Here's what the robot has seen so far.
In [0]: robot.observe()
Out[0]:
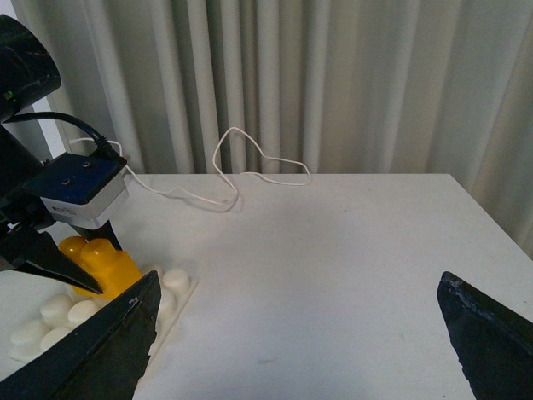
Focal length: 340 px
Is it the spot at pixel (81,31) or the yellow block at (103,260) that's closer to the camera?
the yellow block at (103,260)
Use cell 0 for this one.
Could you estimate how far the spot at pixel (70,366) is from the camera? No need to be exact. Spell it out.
sixty-three millimetres
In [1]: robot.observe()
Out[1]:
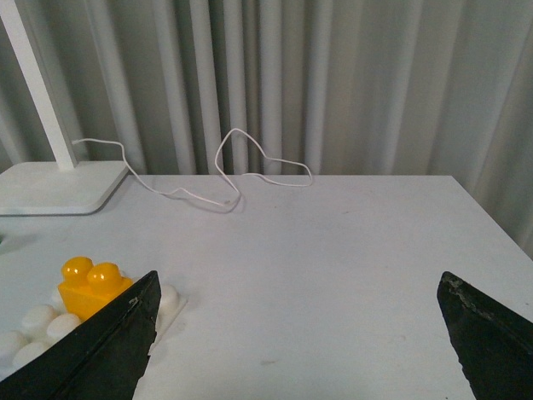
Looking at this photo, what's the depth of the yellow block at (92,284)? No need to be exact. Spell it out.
two hundred eighty-two millimetres
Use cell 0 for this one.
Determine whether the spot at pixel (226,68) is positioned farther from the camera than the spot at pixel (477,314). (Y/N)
Y
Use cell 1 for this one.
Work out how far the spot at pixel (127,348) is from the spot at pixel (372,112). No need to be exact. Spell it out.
five hundred eighty-nine millimetres
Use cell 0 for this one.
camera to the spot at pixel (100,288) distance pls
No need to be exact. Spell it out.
two hundred eighty-nine millimetres
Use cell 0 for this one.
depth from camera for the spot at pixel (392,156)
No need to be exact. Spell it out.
six hundred twenty millimetres
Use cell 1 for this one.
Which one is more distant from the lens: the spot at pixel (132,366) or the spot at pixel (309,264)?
the spot at pixel (309,264)
